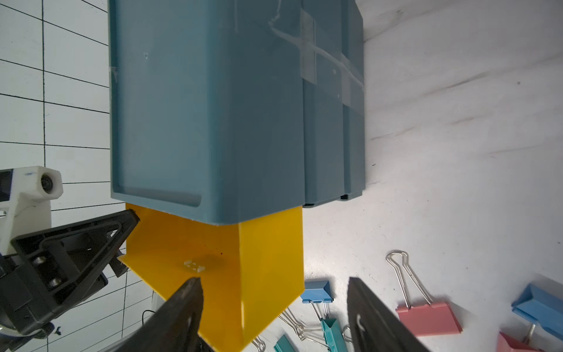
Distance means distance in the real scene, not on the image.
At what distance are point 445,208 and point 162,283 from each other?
0.274 m

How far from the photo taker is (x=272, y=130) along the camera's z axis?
10.8cm

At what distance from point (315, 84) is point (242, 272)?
0.126 meters

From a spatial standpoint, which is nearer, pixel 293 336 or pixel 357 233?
pixel 357 233

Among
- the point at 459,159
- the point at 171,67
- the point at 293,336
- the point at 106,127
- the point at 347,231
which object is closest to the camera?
the point at 171,67

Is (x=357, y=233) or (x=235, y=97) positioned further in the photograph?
(x=357, y=233)

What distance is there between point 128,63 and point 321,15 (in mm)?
162

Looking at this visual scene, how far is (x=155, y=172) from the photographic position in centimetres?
12.7

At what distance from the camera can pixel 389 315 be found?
70 millimetres

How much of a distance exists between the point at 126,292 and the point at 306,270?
2.179 ft

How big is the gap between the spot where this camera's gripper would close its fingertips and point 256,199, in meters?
0.041

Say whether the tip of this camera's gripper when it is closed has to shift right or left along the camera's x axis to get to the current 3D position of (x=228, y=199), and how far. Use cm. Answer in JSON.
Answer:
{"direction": "left", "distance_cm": 2.1}

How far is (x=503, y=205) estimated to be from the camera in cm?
18.1

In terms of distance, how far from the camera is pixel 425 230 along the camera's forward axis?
217mm

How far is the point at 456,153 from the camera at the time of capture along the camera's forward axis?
7.90 inches

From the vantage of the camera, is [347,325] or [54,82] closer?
[347,325]

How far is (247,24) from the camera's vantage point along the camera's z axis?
96 mm

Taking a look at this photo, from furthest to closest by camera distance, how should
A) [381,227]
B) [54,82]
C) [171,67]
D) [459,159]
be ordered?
[54,82], [381,227], [459,159], [171,67]

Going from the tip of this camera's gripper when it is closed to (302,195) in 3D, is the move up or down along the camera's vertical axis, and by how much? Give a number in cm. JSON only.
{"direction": "up", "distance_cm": 3.9}

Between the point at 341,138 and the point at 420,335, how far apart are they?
0.218 m

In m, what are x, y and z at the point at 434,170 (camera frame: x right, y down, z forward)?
(0.173, -0.006, 0.212)

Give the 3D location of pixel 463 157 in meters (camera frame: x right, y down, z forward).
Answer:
(0.191, -0.017, 0.197)

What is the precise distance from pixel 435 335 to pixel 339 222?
14.4 centimetres

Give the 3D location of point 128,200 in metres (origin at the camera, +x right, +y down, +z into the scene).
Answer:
(-0.114, 0.018, 0.155)

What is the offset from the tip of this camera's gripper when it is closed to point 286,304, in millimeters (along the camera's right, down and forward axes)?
(7, 20, 22)

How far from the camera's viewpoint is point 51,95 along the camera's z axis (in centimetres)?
39.4

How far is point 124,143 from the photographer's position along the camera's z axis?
0.171 m
